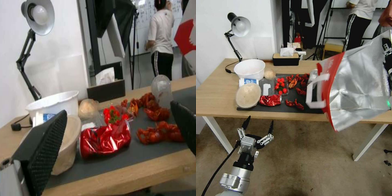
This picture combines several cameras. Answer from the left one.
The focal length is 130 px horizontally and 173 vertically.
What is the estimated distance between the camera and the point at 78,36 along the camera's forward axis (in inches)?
32.72

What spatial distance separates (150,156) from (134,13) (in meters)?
1.458

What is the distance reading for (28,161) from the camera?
0.072 metres

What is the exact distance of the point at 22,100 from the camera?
34.37 inches

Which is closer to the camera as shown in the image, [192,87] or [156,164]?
[156,164]

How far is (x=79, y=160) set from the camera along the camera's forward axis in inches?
13.22

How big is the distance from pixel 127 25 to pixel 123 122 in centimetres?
124.1

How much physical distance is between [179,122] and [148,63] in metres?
3.035

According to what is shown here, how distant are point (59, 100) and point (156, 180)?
0.550 m

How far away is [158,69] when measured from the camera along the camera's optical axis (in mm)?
2143

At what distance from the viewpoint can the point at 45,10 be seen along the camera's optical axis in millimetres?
561

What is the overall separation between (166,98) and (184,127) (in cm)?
42.2

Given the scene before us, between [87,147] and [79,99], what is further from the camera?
[79,99]

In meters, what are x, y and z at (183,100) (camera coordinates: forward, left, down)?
(0.525, -0.356, 0.007)

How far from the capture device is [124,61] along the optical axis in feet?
9.154

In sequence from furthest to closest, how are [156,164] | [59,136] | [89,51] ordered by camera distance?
[89,51] → [156,164] → [59,136]

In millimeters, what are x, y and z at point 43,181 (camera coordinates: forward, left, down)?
(83, 33, 39)

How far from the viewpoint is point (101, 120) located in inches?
18.25

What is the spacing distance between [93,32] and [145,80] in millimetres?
2309

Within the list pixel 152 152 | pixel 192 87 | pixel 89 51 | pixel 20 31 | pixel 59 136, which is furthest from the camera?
pixel 89 51

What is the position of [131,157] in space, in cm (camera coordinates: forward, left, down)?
(30.3, -7.8, 10.4)

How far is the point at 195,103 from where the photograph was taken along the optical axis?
0.472 m

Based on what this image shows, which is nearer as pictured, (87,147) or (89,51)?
(87,147)
